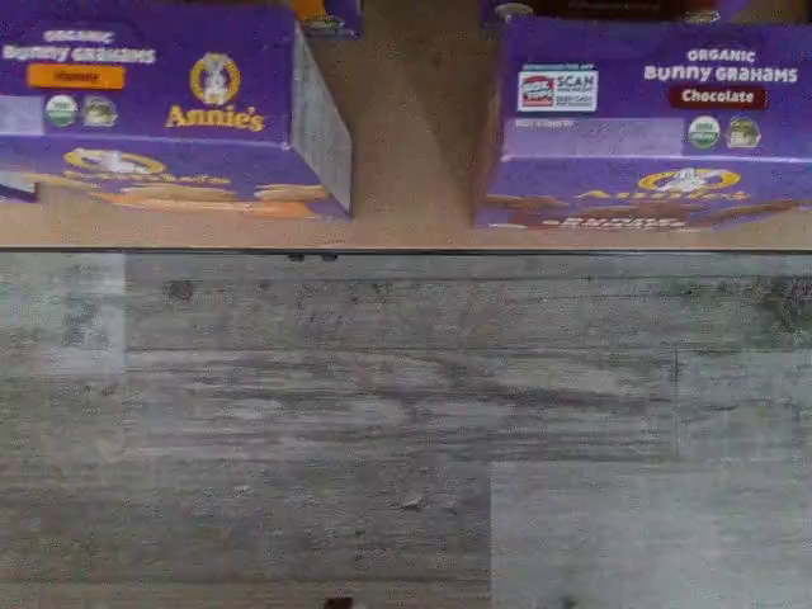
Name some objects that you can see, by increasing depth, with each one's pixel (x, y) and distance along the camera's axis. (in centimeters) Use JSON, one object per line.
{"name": "purple snack box", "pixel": [594, 124], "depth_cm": 24.5}
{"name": "purple snack box", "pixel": [132, 104], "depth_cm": 25.0}

